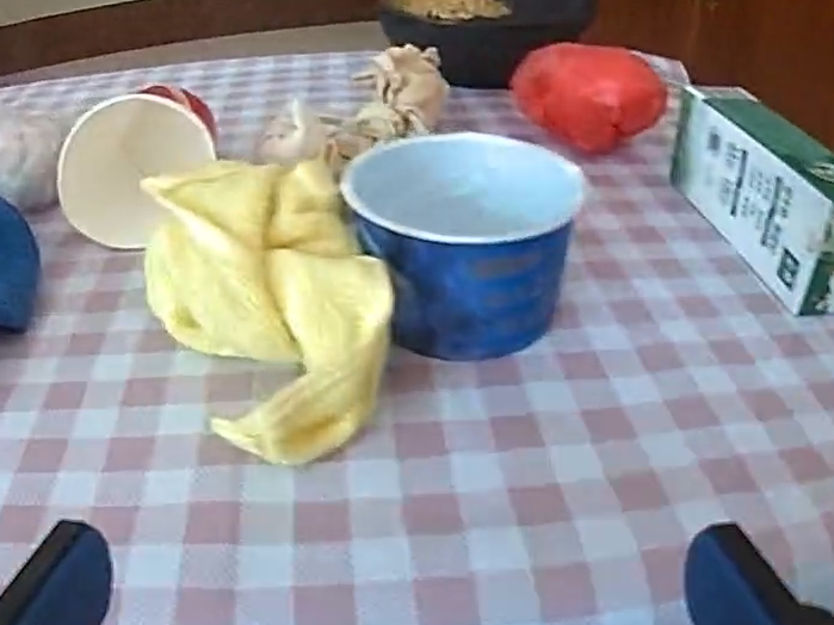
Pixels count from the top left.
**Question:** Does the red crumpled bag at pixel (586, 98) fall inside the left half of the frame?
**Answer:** no

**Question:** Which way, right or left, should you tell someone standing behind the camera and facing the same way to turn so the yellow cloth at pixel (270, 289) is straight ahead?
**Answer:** left

